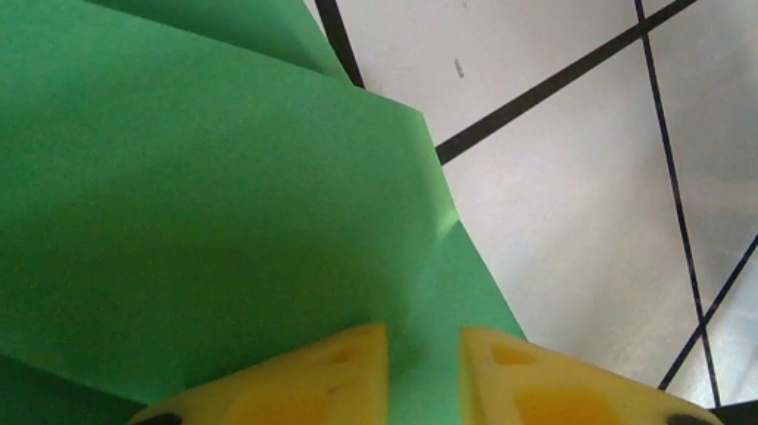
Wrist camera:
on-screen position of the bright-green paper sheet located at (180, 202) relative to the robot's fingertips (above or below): above
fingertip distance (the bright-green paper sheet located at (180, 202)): 4.7 cm
